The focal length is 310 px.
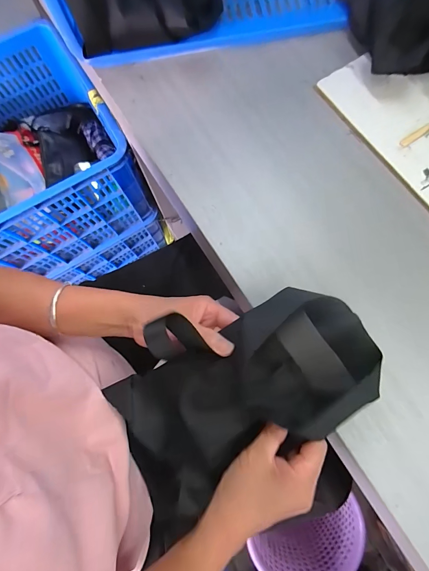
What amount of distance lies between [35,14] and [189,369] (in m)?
0.81

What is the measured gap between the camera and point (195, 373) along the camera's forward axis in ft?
1.10

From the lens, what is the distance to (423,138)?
1.376 feet

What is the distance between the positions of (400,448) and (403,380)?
0.08 m

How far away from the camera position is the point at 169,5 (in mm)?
413

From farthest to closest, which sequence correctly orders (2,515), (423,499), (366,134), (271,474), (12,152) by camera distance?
1. (12,152)
2. (366,134)
3. (423,499)
4. (271,474)
5. (2,515)

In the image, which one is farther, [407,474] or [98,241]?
[98,241]

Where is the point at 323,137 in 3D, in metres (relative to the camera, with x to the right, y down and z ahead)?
(0.160, -0.216, 0.433)

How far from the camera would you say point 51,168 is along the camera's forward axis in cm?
78.9

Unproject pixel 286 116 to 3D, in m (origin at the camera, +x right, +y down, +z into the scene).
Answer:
(0.107, -0.249, 0.436)

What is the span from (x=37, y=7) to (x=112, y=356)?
74.8cm

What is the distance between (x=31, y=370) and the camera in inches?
10.47

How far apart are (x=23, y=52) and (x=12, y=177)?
284 mm

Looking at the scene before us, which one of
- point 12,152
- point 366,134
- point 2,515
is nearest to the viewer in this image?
point 2,515

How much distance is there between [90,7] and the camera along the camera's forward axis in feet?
1.26

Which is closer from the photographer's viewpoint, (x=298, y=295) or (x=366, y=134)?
(x=298, y=295)

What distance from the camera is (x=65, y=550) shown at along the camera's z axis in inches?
8.91

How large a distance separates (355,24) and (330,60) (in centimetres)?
6.1

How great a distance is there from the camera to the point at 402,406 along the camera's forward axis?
0.38 m

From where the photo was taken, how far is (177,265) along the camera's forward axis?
548 mm

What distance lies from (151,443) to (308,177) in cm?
37.8

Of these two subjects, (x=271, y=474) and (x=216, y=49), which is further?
(x=216, y=49)

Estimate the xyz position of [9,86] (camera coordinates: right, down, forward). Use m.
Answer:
(-0.497, -0.486, 0.735)
